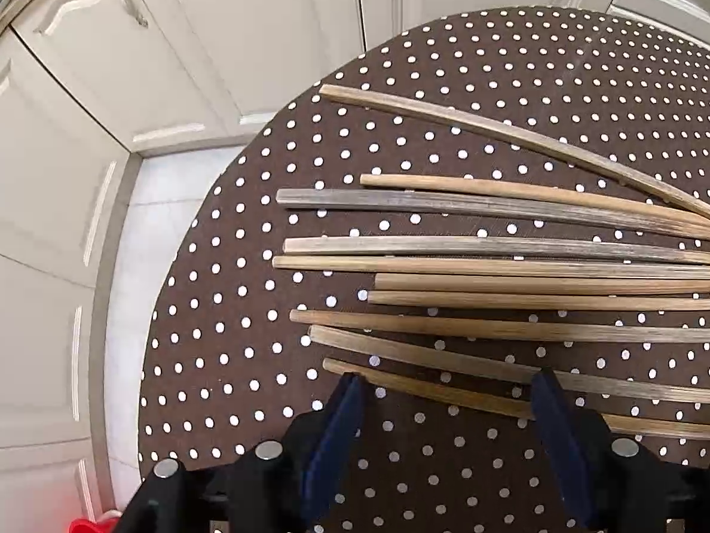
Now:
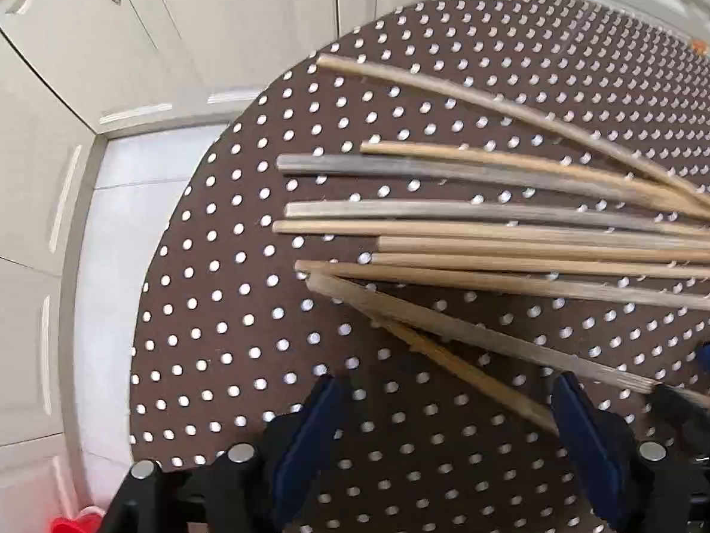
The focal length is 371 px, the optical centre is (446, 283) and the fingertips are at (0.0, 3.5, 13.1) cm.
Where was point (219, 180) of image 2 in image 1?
[223, 213]
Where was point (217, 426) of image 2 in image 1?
[218, 453]
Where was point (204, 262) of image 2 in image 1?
[208, 295]
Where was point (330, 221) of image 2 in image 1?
[326, 257]
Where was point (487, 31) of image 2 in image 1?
[496, 52]
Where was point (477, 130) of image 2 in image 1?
[483, 157]
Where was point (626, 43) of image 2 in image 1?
[644, 59]
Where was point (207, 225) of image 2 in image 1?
[211, 258]
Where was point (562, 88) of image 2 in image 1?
[575, 110]
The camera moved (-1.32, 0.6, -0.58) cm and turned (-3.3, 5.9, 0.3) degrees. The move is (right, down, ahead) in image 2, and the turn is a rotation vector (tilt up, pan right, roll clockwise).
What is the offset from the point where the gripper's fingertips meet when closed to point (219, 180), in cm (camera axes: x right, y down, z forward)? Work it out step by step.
In image 1: (223, 213)
Lens distortion: large, but it has little effect on this depth
Without the rotation = (223, 213) rotated by (3.3, -5.9, -0.3) degrees = (163, 186)
Disparity in x = 163 - 219 = -56 px
Pixels from centre = 163 - 446 = -283 px
Depth = (focal length × move right - pixels from centre × move ahead) / disparity = (371 × (-1.32) - (-283) × (-0.58)) / (-56) = (-489.72 - 164.14) / (-56) = -653.86 / (-56) = 11.7 cm
Right of the camera ≈ -8.6 cm
Down from the camera ≈ -3.9 cm
From the fingertips = (right, down, depth) - fingertips = (-8.6, -3.9, 11.7) - (0.0, 3.5, 13.1) = (-8.6, -7.4, -1.4) cm
Would closing now pinch that exact spot? no
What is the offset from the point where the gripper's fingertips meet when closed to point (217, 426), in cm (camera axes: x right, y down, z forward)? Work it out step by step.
In image 1: (218, 453)
Lens distortion: too large to triangulate
Depth ≈ 11.1 cm
Right of the camera ≈ -8.5 cm
Down from the camera ≈ 5.3 cm
From the fingertips = (right, down, depth) - fingertips = (-8.5, 5.3, 11.1) - (0.0, 3.5, 13.1) = (-8.5, 1.8, -2.0) cm
Would closing now pinch that exact spot? no
